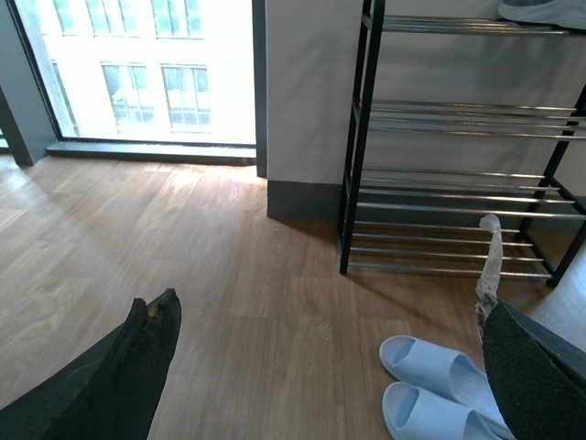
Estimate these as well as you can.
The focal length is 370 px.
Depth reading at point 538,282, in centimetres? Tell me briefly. 83.5 centimetres, roughly.
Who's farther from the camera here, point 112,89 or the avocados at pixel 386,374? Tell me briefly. I can't tell, because I don't see any avocados.
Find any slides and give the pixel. 428,357
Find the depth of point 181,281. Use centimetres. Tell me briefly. Somewhere near 82.3 centimetres.
